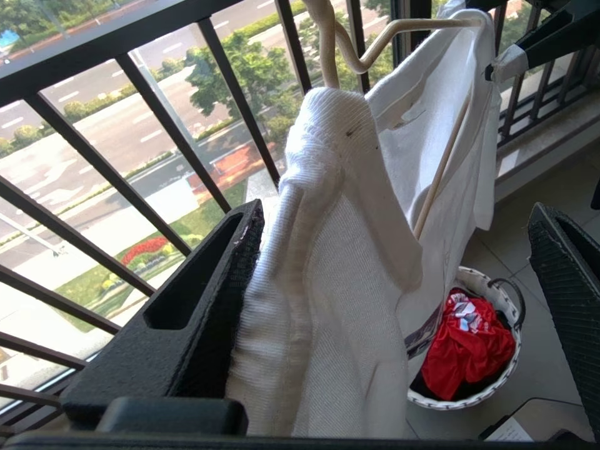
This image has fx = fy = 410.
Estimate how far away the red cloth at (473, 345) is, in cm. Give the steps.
True size ≈ 24.2 cm
Endpoints: (457, 389), (489, 302)
Apparent size = √((489 - 457)² + (389 - 302)²) = 93 px
Distance from the camera = focal length · true size / apparent size = 410 · 24.2 / 93 = 106.7 cm
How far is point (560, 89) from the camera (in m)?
1.405
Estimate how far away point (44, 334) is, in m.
0.976
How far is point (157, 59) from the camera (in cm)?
66.4
